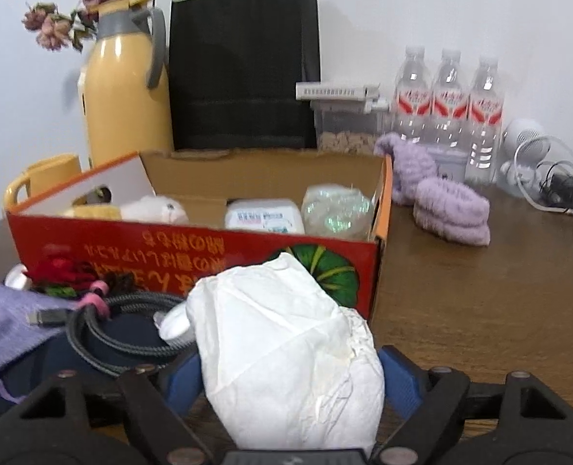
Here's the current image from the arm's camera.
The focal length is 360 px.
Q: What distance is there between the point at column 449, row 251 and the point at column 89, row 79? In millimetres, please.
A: I'd say 548 millimetres.
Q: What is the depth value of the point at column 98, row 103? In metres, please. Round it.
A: Its depth is about 0.47 metres.
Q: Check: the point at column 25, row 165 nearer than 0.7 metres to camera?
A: No
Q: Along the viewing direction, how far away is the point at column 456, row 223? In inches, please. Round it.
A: Approximately 13 inches.
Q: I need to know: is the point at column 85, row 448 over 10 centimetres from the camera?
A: No
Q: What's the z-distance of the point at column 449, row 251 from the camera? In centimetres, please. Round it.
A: I'd estimate 33 centimetres.
